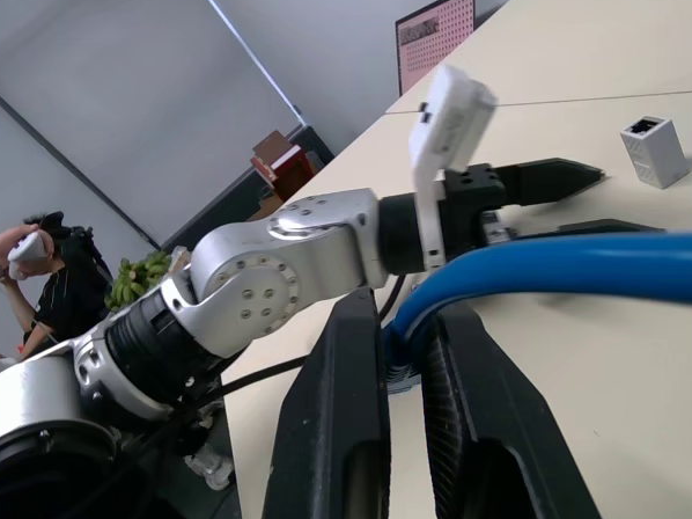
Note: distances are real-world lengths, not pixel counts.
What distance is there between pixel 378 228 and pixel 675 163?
0.162 m

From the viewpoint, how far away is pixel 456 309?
8.2 centimetres

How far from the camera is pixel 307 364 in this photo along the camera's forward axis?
0.242 ft

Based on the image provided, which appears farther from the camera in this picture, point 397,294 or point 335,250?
point 397,294

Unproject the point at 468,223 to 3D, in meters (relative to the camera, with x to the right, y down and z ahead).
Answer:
(0.065, -0.019, 0.243)

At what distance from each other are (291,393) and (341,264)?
185 mm

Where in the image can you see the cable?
(562, 272)

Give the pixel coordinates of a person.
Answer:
(41, 272)

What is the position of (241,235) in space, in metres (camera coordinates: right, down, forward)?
(-0.057, -0.013, 0.251)

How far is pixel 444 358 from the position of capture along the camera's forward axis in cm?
7.1

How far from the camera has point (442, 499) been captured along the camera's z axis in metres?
0.068

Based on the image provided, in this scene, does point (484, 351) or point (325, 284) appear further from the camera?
point (325, 284)

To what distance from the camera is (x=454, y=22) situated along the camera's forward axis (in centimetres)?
99.8

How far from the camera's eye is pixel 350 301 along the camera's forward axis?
8.8 cm

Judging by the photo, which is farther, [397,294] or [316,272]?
[397,294]

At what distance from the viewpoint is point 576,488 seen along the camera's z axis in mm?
55

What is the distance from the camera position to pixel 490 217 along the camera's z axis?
0.244 metres

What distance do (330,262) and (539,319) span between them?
0.117m

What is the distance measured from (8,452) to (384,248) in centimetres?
21.0

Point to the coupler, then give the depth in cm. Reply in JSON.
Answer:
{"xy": [655, 148], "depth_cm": 23.8}
